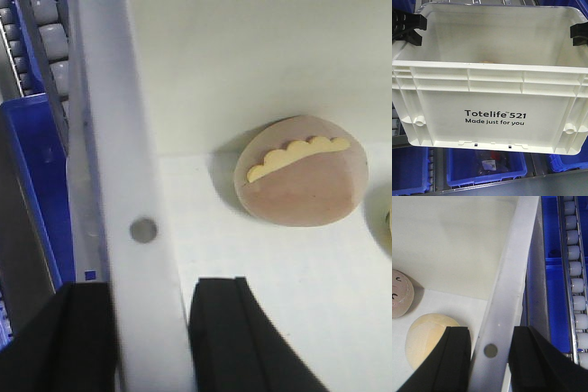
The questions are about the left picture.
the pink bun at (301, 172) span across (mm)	92
